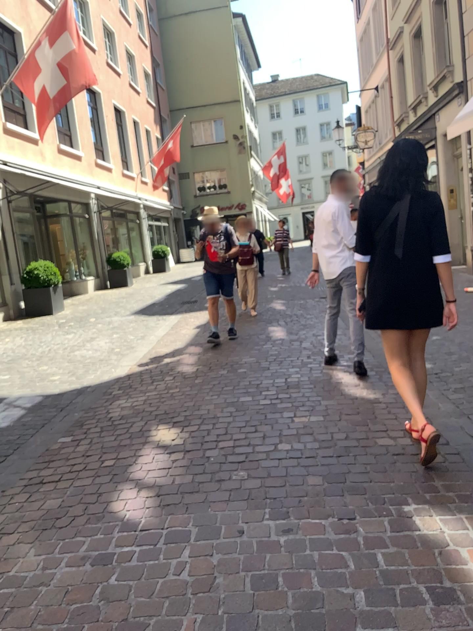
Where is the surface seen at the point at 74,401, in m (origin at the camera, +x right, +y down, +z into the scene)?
(-1.42, 0.76, 4.58)

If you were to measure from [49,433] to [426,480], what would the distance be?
2.62 m

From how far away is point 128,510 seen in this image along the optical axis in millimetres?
2602

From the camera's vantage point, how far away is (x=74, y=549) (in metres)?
2.32

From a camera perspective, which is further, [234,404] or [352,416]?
[234,404]

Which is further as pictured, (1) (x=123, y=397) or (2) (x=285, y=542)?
(1) (x=123, y=397)

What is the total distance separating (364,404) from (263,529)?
1759 mm

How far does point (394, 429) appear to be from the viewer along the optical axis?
3336 mm

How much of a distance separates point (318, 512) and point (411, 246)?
1440 millimetres

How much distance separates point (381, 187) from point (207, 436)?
1.87 m

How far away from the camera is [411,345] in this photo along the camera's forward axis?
2922mm

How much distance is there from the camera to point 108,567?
2.16 m

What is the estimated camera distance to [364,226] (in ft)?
9.59

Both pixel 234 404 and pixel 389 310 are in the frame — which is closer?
pixel 389 310

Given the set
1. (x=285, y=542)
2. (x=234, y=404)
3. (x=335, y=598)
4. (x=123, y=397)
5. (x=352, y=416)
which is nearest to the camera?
(x=335, y=598)

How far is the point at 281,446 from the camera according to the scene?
3180 mm

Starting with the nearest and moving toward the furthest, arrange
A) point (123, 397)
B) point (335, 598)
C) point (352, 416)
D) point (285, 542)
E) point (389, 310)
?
point (335, 598) → point (285, 542) → point (389, 310) → point (352, 416) → point (123, 397)

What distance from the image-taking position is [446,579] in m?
1.91

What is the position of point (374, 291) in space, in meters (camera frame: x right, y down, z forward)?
(0.75, -0.13, 2.92)

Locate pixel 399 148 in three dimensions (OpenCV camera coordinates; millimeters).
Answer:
(851, -872, 2785)

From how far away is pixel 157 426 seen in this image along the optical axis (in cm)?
375

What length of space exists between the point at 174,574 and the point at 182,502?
0.55 metres

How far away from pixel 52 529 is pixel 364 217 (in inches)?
88.9
